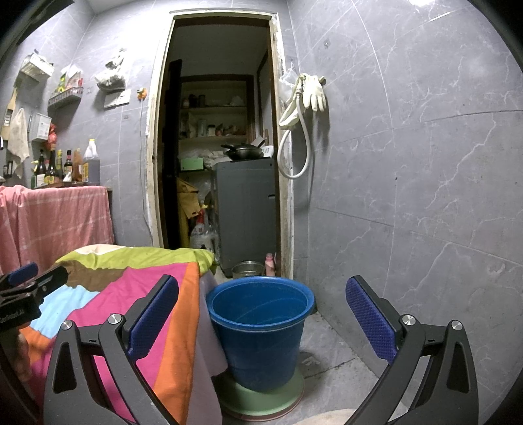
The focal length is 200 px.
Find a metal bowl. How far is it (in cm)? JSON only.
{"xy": [244, 269], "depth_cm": 136.7}
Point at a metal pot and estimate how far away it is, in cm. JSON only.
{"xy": [242, 151], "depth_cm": 154.0}
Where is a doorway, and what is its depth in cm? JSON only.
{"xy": [224, 58], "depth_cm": 164.2}
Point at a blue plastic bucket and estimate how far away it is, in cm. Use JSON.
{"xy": [258, 314], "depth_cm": 59.6}
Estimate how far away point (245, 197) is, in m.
1.393
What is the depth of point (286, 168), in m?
1.044
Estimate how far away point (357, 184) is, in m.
0.672
